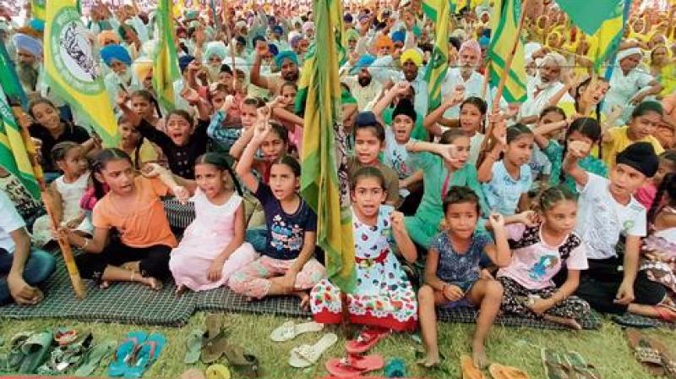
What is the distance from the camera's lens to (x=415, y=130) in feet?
14.6

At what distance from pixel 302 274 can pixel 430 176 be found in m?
1.24

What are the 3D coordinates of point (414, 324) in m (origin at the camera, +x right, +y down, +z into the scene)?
(0.49, 0.86, 2.90)

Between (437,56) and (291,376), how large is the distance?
9.89 feet

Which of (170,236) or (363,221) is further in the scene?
(170,236)

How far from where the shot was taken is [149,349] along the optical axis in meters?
2.77

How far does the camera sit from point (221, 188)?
334 centimetres

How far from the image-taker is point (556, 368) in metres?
2.63

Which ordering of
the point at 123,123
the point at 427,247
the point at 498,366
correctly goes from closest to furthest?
the point at 498,366
the point at 427,247
the point at 123,123

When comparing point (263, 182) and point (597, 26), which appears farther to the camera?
point (263, 182)

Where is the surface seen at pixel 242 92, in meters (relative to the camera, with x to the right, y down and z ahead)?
(-1.17, -1.19, 5.63)

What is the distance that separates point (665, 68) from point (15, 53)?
883 centimetres

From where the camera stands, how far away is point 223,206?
336 centimetres

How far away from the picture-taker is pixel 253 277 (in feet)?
10.4

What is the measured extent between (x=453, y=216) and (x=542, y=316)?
978mm

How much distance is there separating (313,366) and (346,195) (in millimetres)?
1024

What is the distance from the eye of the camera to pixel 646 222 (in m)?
3.30

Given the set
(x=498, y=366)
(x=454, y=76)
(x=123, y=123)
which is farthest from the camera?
(x=454, y=76)

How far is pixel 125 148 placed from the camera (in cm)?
424

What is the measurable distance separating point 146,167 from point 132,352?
149cm

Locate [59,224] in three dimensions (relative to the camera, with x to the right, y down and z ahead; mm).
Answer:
(-1903, 240, 3119)

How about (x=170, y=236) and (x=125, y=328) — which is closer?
(x=125, y=328)

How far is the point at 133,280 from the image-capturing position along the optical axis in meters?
3.42
